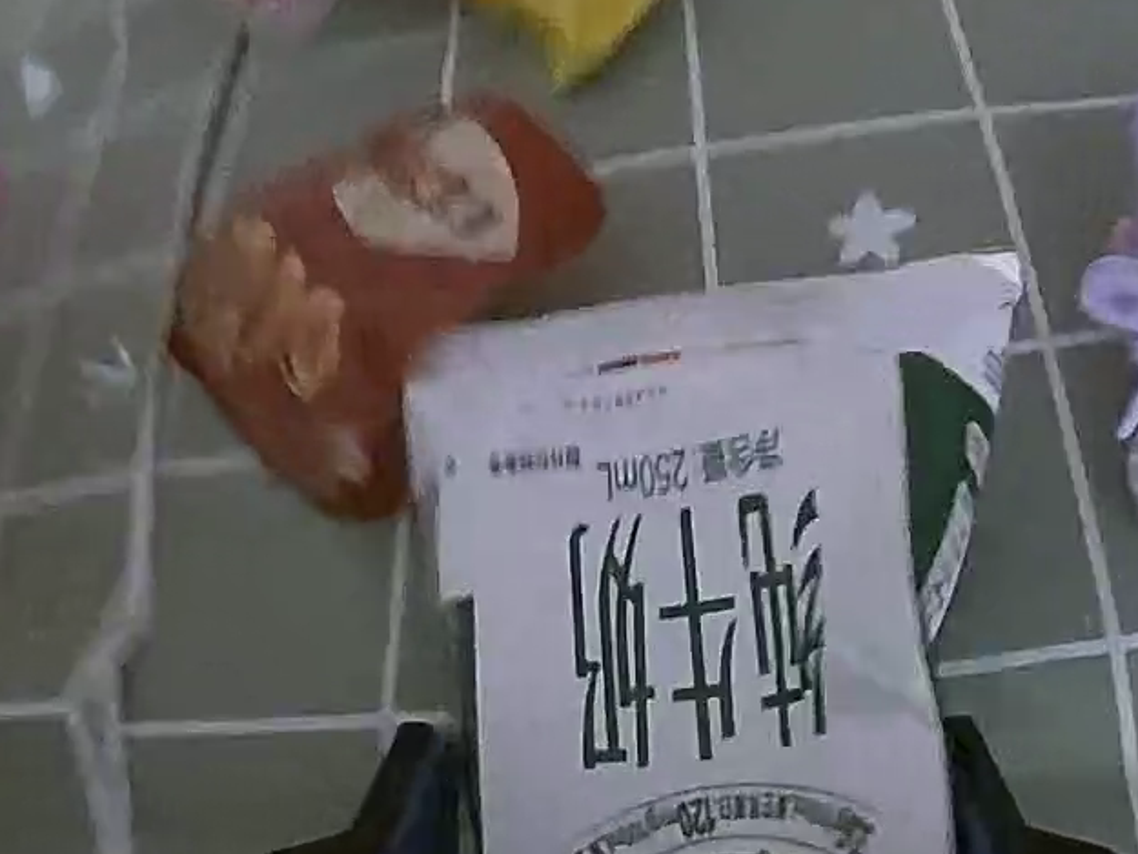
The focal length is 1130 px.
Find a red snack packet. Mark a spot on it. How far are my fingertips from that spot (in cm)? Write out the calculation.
Where the fingertips would meet: pixel (693, 778), depth ≈ 12.9 cm
Red snack packet: pixel (321, 286), depth ≈ 16.5 cm
Forward = object depth - fingertip depth = 16.5 - 12.9 = 3.6 cm
Right of the fingertips ≈ -5.7 cm
Down from the fingertips ≈ -6.4 cm
Straight-line distance = √(forward² + right² + down²) = √(3.6² + (-5.7)² + (-6.4)²) = 9.3 cm
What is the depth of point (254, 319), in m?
0.167
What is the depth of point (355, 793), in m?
0.152
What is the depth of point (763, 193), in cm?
18.6
